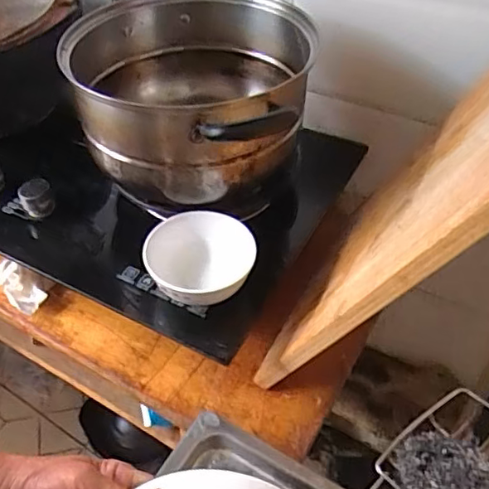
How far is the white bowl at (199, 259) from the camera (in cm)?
59.1
